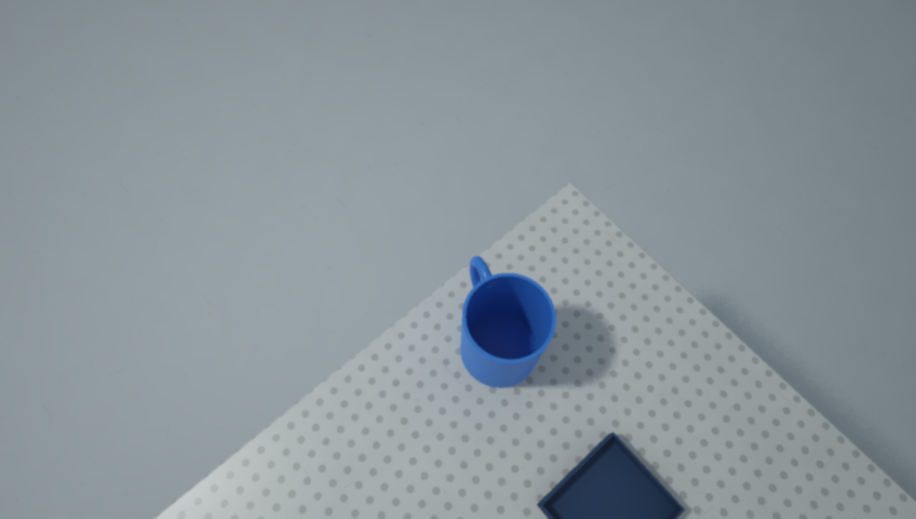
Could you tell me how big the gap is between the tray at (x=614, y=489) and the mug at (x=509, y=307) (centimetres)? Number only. 8.8
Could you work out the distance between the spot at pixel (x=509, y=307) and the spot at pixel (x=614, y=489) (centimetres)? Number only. 18.9
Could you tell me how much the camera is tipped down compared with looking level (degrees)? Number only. 67
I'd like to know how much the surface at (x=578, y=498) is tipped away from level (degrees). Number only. 0
